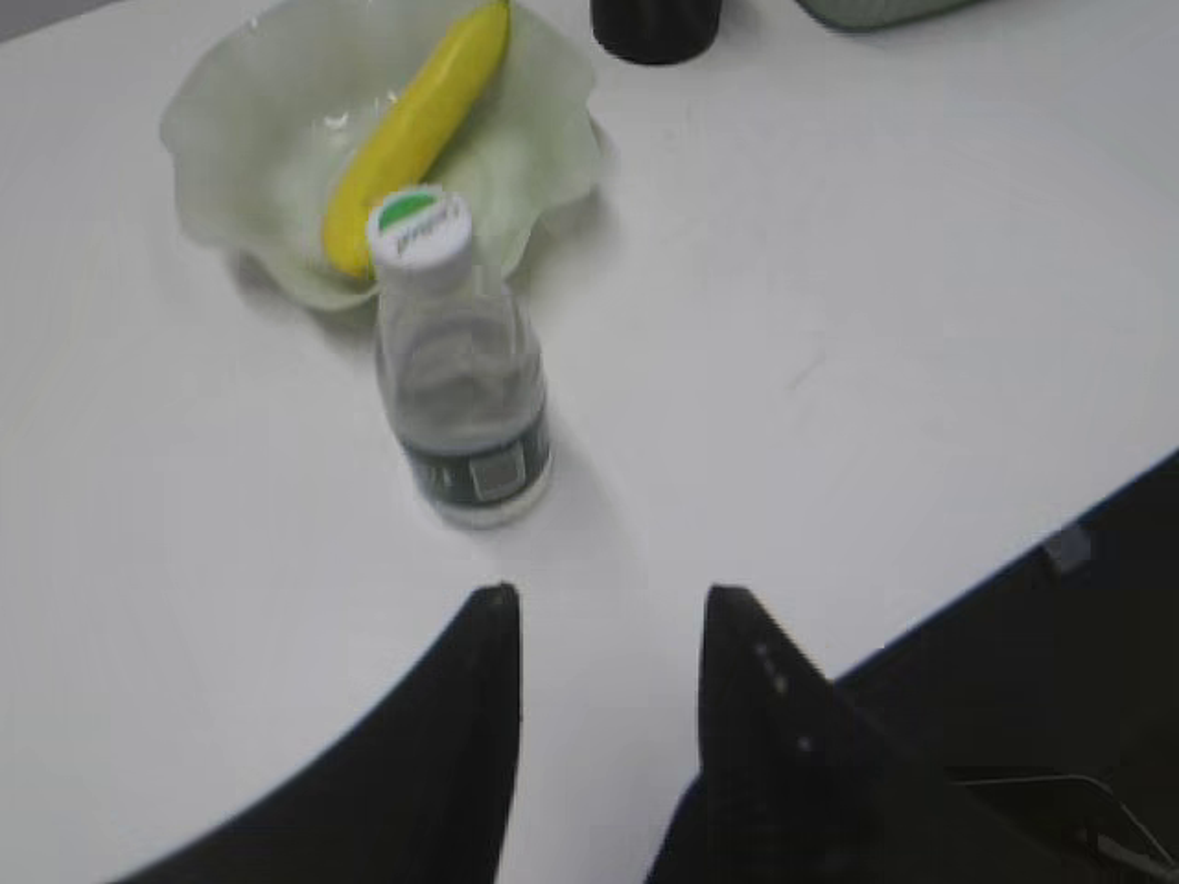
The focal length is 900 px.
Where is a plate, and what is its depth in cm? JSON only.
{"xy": [220, 127], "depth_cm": 44.9}
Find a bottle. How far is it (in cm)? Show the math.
Location: (457, 369)
Opposite edges: (377, 369), (539, 342)
Size in the image = √((539 - 377)² + (369 - 342)²) = 164 px
Actual size ≈ 5.4 cm
Depth = focal length · actual size / size in the image = 900 · 5.4 / 164 = 29.6 cm
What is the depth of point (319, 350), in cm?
43.1
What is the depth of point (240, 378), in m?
0.423
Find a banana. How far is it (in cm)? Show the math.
Location: (420, 120)
Opposite edges: (387, 114), (444, 149)
Size in the image = √((444 - 387)² + (149 - 114)²) = 67 px
Actual size ≈ 3.2 cm
Depth = focal length · actual size / size in the image = 900 · 3.2 / 67 = 43.0 cm
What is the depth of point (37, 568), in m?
0.379
